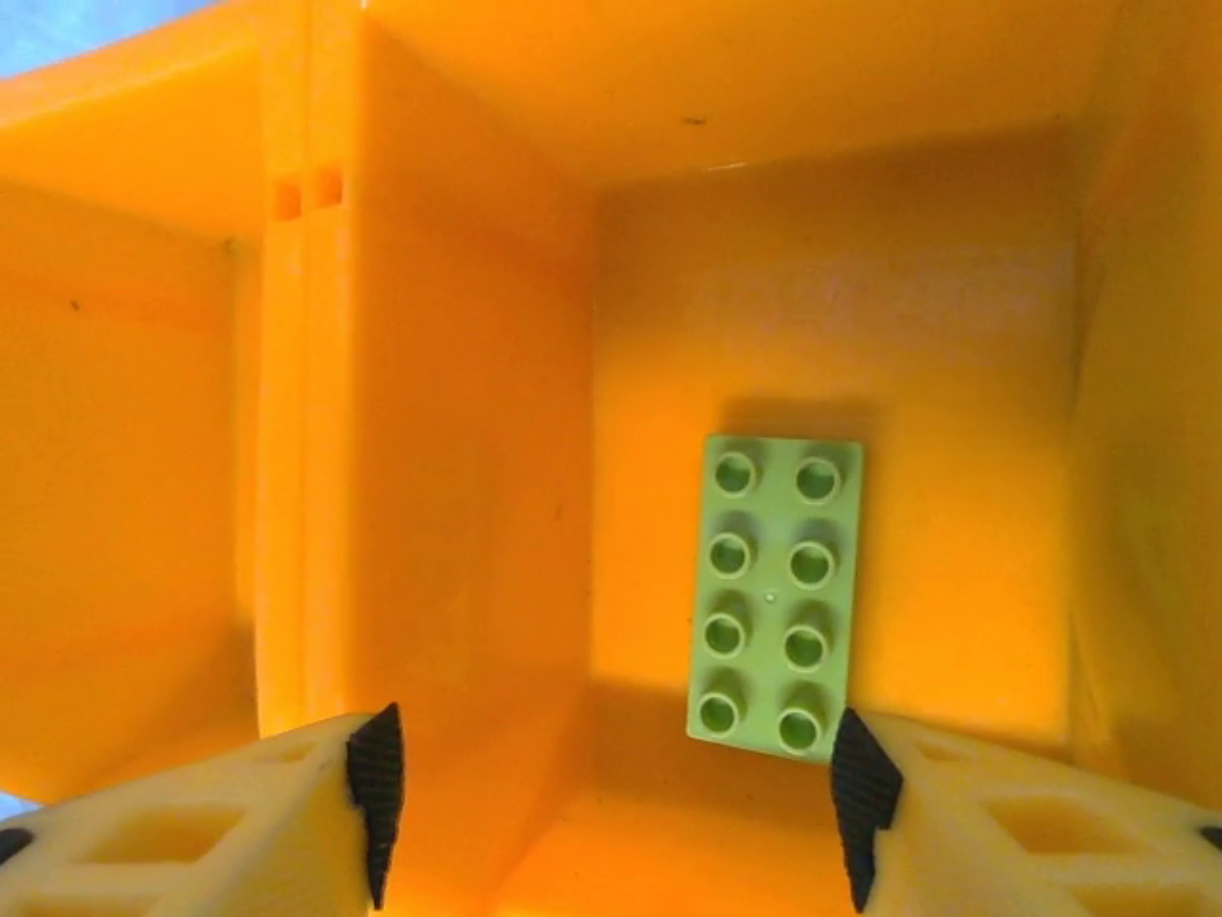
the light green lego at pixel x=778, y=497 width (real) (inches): 1.2
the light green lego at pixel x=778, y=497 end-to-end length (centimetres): 6.2
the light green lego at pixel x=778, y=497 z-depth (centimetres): 14.8
